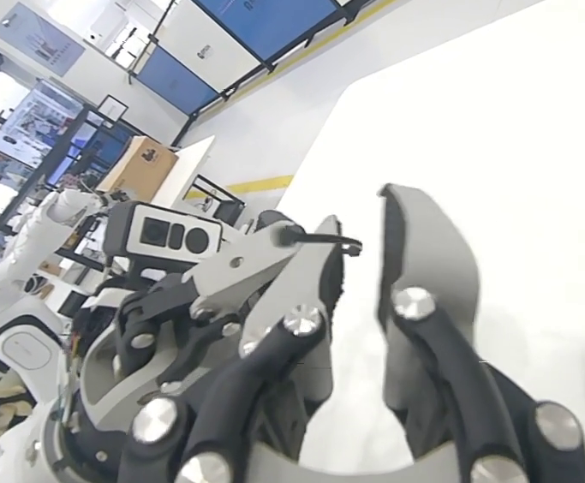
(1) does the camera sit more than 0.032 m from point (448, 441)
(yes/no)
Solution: Yes.
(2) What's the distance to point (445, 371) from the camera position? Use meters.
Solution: 0.07 m.
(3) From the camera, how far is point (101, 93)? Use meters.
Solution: 4.97 m.
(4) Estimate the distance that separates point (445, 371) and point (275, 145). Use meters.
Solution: 2.95 m.
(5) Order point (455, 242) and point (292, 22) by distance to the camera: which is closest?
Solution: Point (455, 242).
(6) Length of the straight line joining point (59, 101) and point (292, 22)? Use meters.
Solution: 2.83 m.
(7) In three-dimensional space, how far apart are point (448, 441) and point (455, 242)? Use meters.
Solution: 0.05 m.
